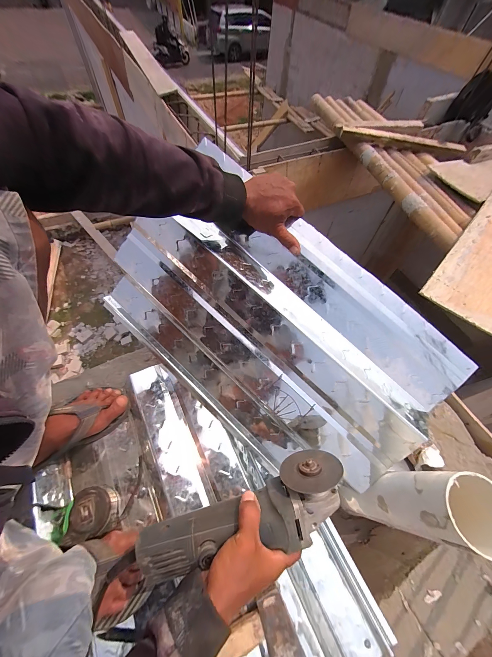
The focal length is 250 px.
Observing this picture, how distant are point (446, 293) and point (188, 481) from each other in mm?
749

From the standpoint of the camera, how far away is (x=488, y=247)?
2.417 ft

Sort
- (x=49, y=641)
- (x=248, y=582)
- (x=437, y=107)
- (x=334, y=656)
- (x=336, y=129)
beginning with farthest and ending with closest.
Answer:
(x=437, y=107)
(x=336, y=129)
(x=334, y=656)
(x=248, y=582)
(x=49, y=641)

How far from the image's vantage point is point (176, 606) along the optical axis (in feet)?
0.841

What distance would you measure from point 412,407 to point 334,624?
14.81 inches

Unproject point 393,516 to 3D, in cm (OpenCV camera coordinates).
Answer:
(20.8, 26.5, 34.6)

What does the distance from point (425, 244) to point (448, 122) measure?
63.4cm

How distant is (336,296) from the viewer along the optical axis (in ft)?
1.373

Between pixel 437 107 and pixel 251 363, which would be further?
pixel 437 107

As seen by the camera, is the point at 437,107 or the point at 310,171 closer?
the point at 310,171

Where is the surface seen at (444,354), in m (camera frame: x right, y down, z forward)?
(0.318, 0.042, 0.393)

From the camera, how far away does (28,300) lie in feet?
0.765

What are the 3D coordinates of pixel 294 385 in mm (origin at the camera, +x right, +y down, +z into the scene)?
(82, 95, 412)

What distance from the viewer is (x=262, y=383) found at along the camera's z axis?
42.4 cm

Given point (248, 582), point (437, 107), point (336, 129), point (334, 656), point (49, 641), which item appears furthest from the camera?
point (437, 107)

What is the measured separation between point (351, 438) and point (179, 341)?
0.359 metres

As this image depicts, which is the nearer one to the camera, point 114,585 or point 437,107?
point 114,585

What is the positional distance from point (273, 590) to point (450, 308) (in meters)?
0.694

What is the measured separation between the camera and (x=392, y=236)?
1.707 meters

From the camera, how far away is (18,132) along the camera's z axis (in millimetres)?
212

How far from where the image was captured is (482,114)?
1288mm

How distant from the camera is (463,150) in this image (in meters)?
1.028

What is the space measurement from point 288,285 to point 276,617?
1.619 feet
